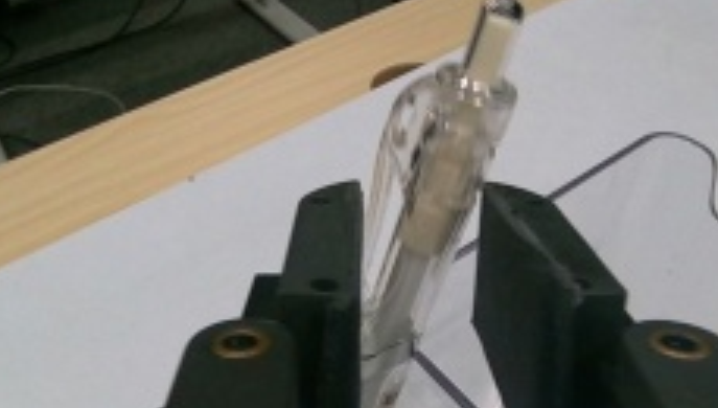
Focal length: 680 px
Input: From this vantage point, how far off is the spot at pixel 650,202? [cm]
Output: The depth is 16.2 cm.
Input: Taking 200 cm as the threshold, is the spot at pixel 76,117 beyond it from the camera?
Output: nope
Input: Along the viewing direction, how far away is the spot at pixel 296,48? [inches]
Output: It's 16.9 in away.
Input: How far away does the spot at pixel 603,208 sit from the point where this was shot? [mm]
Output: I'd say 156 mm.
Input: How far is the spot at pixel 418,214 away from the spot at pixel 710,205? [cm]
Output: roughly 9.4 cm
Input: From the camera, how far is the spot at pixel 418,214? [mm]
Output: Roughly 96 mm from the viewpoint.
